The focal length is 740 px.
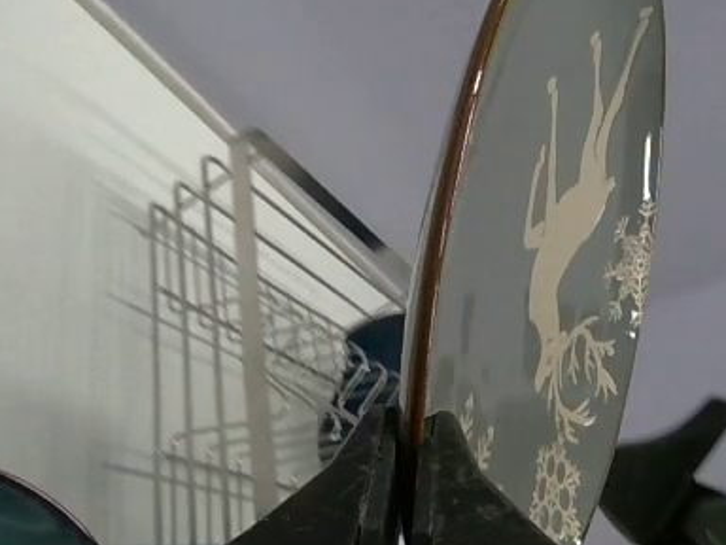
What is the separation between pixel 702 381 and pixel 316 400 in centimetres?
59.7

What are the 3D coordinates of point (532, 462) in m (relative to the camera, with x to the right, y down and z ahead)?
(0.042, 0.048, 0.179)

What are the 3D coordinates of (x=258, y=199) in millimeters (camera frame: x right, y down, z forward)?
(-93, -65, 693)

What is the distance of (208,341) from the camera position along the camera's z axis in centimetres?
54.6

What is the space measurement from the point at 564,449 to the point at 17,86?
0.41 meters

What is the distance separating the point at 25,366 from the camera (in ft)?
1.30

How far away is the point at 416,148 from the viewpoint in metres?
0.78

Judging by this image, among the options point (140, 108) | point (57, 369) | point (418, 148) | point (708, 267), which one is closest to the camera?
point (57, 369)

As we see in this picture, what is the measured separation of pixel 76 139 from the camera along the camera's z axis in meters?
0.50

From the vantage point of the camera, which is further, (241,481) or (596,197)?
(241,481)

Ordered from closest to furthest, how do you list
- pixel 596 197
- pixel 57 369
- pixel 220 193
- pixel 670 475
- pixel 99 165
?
pixel 596 197 < pixel 670 475 < pixel 57 369 < pixel 99 165 < pixel 220 193

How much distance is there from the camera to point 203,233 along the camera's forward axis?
0.59 metres

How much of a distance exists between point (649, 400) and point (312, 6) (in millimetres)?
689

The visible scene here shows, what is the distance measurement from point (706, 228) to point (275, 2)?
599mm

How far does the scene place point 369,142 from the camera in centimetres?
76.6

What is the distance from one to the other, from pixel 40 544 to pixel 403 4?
0.49 meters

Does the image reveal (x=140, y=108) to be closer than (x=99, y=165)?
No

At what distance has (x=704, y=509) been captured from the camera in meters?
0.29

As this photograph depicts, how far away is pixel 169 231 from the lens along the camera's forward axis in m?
0.55

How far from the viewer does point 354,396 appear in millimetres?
638

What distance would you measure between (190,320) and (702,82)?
0.54 m

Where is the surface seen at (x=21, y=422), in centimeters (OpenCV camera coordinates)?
(-16.8, 7.5, 38.0)

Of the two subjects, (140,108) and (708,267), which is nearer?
(140,108)
